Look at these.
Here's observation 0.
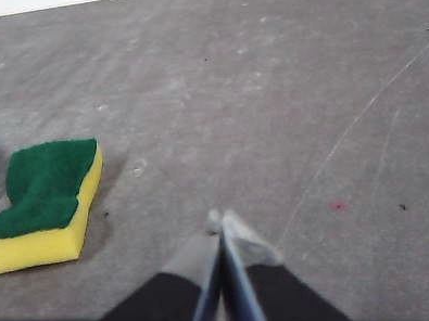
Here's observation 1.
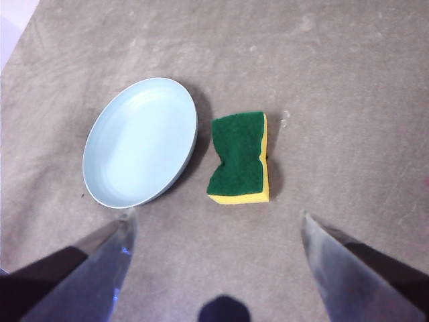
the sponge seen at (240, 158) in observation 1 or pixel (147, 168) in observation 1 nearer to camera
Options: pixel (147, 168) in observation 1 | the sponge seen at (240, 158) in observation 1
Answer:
the sponge seen at (240, 158) in observation 1
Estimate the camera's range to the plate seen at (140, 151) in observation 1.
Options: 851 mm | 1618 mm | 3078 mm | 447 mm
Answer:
447 mm
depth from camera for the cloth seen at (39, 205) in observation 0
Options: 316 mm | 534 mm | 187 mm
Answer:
316 mm
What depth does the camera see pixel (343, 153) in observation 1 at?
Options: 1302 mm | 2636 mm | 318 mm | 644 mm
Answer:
318 mm
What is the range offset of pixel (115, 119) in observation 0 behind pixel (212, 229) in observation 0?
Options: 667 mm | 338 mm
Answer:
338 mm
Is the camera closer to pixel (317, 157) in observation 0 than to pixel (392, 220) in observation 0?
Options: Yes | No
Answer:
No
